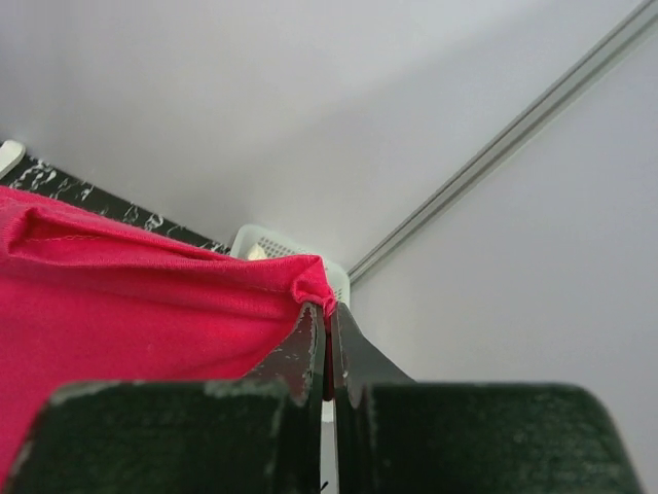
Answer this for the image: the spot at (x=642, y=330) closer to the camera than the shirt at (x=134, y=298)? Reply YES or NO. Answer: NO.
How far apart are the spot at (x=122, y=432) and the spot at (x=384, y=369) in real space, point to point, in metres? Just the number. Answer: 0.057
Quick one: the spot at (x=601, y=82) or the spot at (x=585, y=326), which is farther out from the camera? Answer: spot at (x=601, y=82)
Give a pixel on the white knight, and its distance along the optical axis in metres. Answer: No white knight in this image.
